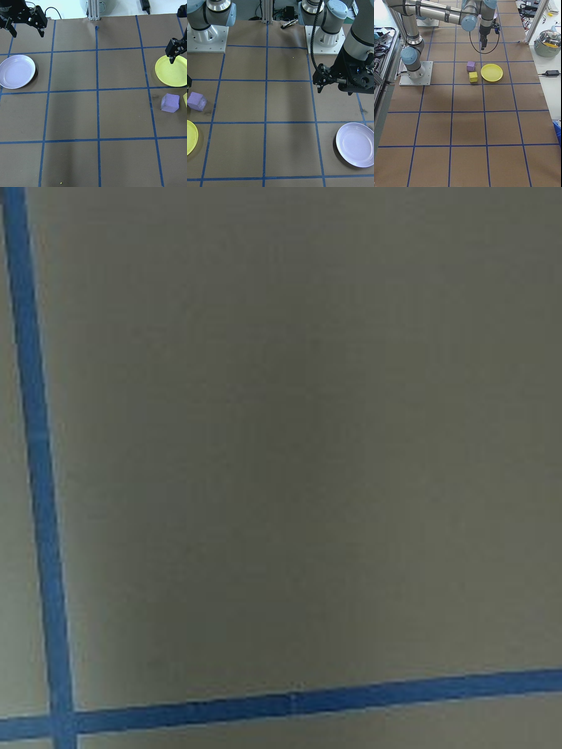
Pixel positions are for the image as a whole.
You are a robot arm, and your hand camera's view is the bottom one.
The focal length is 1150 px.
Prompt: How far does the spot at pixel (372, 730) lie from the point of view of this shot, in centimetres?
Response: approx. 49.7 cm

Prompt: How far is the spot at pixel (75, 474) from where the picture was taken, in centimetres?
Response: approx. 47.4 cm

Prompt: Find the distance between the spot at pixel (75, 474) and the spot at pixel (78, 247). Measure in centimetres.
Response: approx. 9.2 cm

